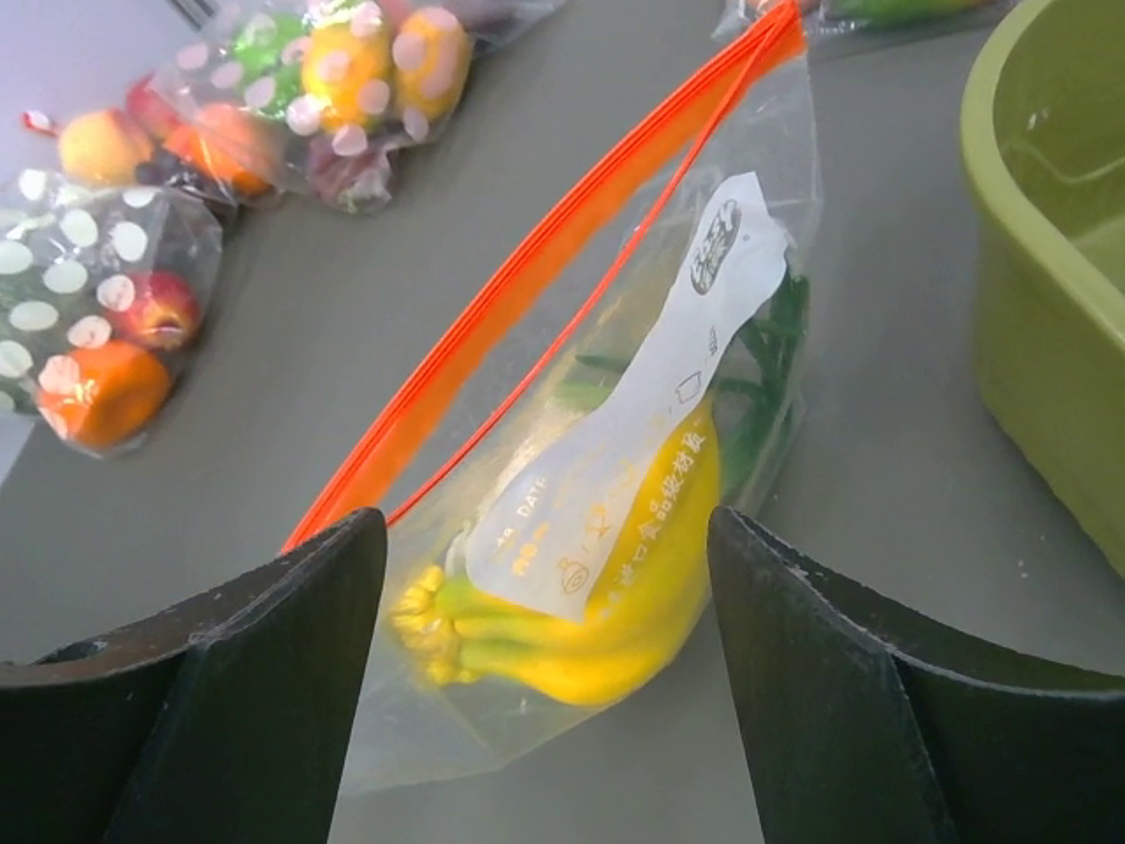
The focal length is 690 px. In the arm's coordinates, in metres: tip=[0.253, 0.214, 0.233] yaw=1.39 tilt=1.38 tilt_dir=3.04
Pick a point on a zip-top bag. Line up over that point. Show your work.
Zip-top bag: pixel (549, 588)
Where the gripper would land: (670, 627)
Error right in the image: about -0.029 m
Error up in the image: about 0.006 m
Image right, in the arm's axes = (cos(yaw), sin(yaw)) = (cos(1.39), sin(1.39)) = (0.180, 0.984)
Image up, in the arm's axes = (-sin(yaw), cos(yaw)) = (-0.984, 0.180)
Move = error right * image right + error up * image up = -0.029 * (0.180, 0.984) + 0.006 * (-0.984, 0.180) = (-0.011, -0.027) m
New position = tip + move = (0.253, 0.214) + (-0.011, -0.027) = (0.242, 0.187) m
Length of the move = sqrt((-0.011)^2 + (-0.027)^2) = 0.029 m
Already lined up (within 0.02 m)? 0.029 >= 0.02, so no
